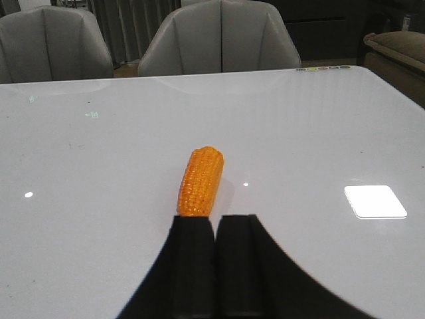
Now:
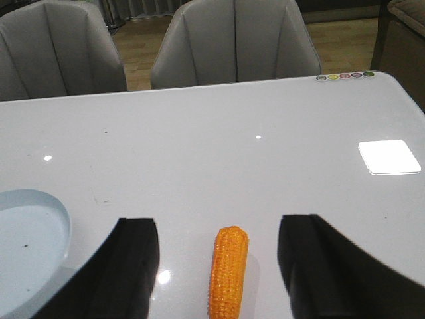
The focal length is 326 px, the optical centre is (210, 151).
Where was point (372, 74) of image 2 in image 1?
[348, 67]
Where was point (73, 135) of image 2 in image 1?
[55, 104]
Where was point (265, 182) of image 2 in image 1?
[243, 133]
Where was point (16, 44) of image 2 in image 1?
[11, 43]
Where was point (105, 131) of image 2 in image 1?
[88, 102]
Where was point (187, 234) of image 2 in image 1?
[162, 167]
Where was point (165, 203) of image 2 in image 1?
[142, 147]
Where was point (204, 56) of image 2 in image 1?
[192, 57]
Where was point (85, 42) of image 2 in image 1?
[79, 44]
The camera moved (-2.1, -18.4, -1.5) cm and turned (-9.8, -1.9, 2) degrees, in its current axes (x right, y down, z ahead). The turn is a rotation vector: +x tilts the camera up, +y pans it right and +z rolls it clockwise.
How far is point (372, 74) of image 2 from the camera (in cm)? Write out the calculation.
Same point in image 1: (348, 67)
Lens distortion: small
Corrected for the turn = (348, 67) rotated by (9.8, 1.9, -2) degrees = (366, -3)
Shift in y = -3 - 74 = -77 px
Pixels from centre = -3 - 151 = -154 px
Depth = (focal length * move down - pixels from centre * move ahead) / shift = (326 * (-18.4) - (-154) * (-1.5)) / (-77) = (-5998.4 - 231) / (-77) = -6229.4 / (-77) = 80.9 cm
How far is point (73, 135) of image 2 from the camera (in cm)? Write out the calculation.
Same point in image 1: (55, 104)
Lens distortion: small
Corrected for the turn = (55, 104) rotated by (9.8, 1.9, -2) degrees = (60, 52)
Shift in y = 52 - 135 = -83 px
Pixels from centre = 52 - 151 = -99 px
Depth = (focal length * move down - pixels from centre * move ahead) / shift = (326 * (-18.4) - (-99) * (-1.5)) / (-83) = (-5998.4 - 148.5) / (-83) = -6146.9 / (-83) = 74.1 cm
